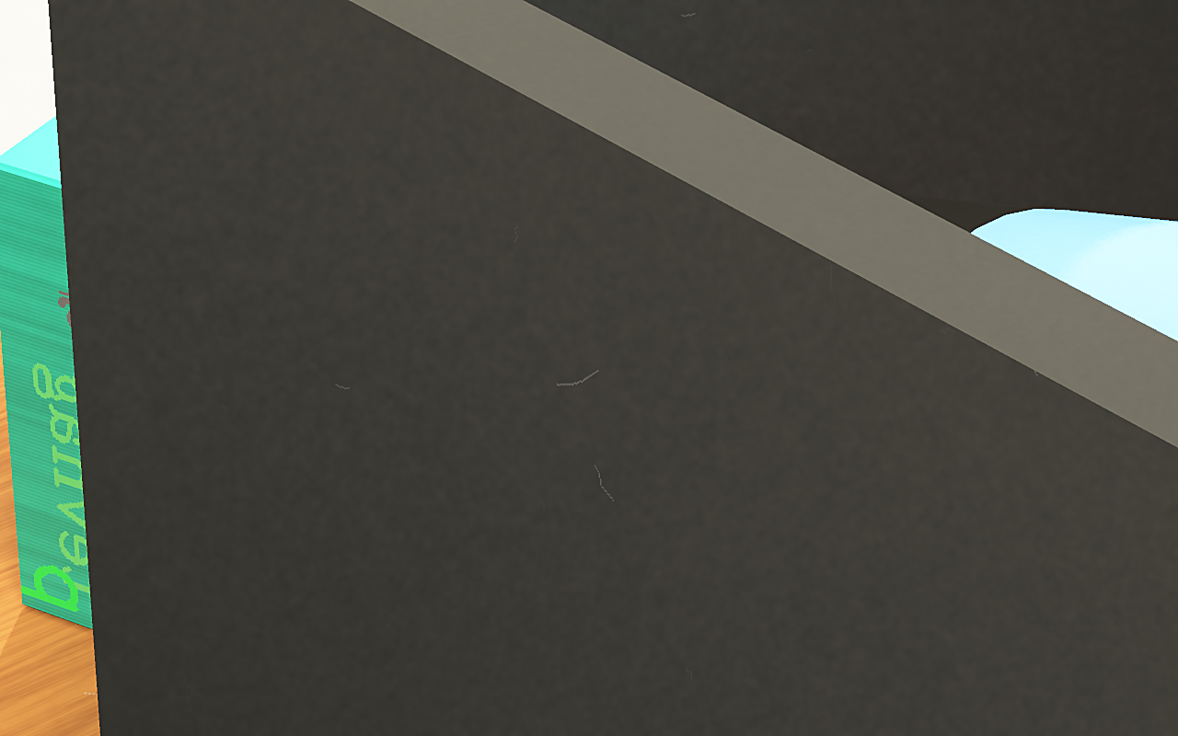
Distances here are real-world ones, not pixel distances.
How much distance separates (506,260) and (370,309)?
2.7 centimetres

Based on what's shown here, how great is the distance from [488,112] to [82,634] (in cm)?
31.0

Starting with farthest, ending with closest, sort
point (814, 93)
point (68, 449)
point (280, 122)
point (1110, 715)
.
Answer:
point (68, 449) > point (814, 93) > point (280, 122) > point (1110, 715)

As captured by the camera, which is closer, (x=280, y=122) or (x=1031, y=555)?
(x=1031, y=555)

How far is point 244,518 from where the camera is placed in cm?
53.4

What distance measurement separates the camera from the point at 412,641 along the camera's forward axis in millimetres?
516

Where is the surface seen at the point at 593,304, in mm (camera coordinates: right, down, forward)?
(0, -6, 467)

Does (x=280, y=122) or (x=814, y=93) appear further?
(x=814, y=93)

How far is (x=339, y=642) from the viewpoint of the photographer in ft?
1.732

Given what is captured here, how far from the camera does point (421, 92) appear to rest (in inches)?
18.72

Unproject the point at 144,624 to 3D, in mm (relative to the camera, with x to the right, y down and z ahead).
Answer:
(-54, 31, 561)

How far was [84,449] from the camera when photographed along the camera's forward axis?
55.6 centimetres

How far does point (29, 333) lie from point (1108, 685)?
0.339 m

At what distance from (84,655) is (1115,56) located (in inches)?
8.31

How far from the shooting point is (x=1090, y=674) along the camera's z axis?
1.407 ft

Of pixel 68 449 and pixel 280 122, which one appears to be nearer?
pixel 280 122

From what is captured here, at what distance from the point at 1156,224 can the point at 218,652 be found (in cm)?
12.1

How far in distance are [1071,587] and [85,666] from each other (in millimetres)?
353

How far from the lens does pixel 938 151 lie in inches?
24.70

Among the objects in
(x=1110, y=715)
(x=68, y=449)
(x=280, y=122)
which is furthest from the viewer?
(x=68, y=449)

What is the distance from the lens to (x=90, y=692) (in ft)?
2.454

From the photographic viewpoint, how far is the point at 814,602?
457 millimetres

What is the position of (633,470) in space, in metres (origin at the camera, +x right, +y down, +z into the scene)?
(0.005, 0.010, 0.472)
